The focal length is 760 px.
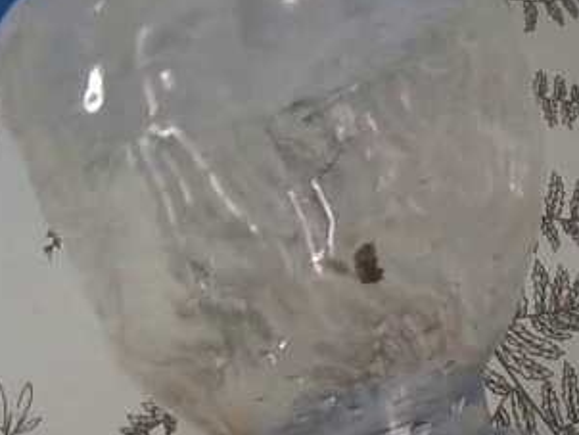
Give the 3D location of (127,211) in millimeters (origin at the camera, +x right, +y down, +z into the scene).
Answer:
(-14, 0, 68)

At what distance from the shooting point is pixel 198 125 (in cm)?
6.6

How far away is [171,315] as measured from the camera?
6.9cm

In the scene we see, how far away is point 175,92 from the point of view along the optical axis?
0.07 m

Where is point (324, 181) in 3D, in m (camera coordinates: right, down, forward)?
(0.003, -0.003, 0.067)

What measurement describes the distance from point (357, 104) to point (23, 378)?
65 millimetres

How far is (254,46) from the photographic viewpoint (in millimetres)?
66

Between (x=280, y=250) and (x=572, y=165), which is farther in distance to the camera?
(x=572, y=165)

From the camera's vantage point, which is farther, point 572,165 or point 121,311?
point 572,165

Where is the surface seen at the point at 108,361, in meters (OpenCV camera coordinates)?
(-0.025, 0.020, 0.107)

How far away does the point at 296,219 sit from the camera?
0.07m

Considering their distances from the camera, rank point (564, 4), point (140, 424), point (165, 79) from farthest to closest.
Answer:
point (564, 4) → point (140, 424) → point (165, 79)

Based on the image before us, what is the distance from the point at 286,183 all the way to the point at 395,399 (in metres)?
0.02

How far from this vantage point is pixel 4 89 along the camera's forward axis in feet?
0.25

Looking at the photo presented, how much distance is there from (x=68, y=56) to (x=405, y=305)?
0.04 m

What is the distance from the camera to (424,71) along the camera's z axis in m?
0.07

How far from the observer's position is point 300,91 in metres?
0.07

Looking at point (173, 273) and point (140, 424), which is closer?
point (173, 273)

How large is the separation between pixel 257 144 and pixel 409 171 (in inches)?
0.55

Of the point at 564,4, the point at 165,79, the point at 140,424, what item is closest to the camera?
the point at 165,79

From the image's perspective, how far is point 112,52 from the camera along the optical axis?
0.07m

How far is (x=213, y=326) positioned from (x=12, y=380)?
4.9cm

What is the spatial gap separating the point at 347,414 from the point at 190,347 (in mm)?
16
